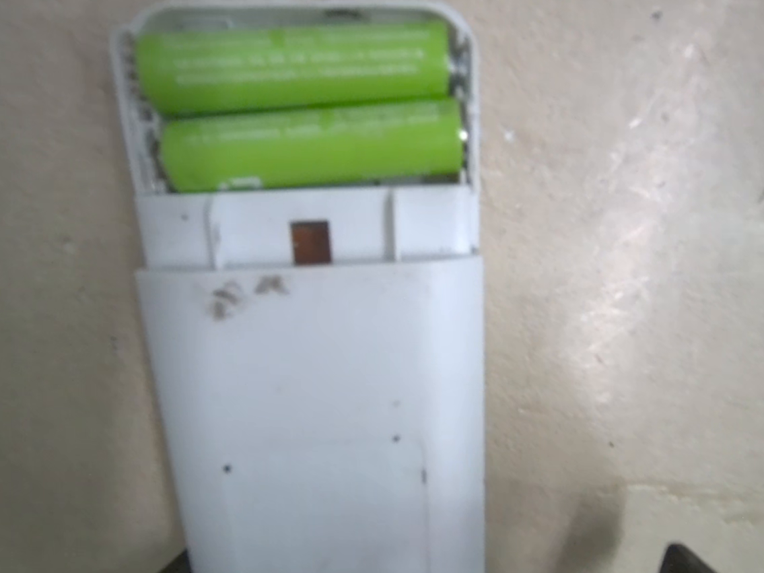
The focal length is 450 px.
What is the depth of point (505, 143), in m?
0.081
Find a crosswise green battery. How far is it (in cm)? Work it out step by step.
Location: (241, 69)
Endpoints: (137, 76), (450, 60)
Size in the image = √((450 - 137)² + (76 - 60)²) = 313 px
Real size ≈ 4.4 cm
Depth = focal length · real size / size in the image = 450 · 4.4 / 313 = 6.3 cm
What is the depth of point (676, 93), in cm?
8.1
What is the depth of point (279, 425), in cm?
7.0
